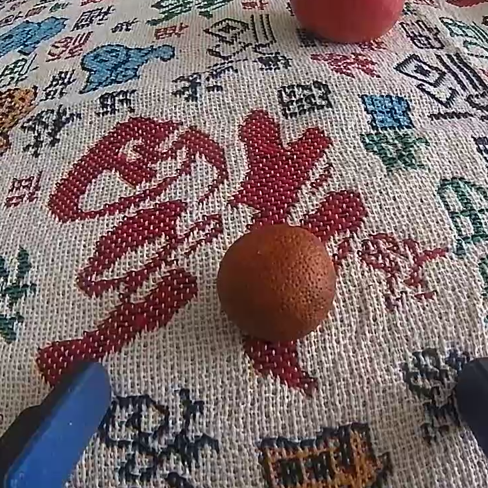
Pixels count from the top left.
Which has the larger distance to the camera, the small orange at x=277, y=275 or the patterned cloth at x=69, y=154?
the patterned cloth
Is the breadth of the small orange at x=277, y=275 smaller than 0.5 inches? True or false?
false
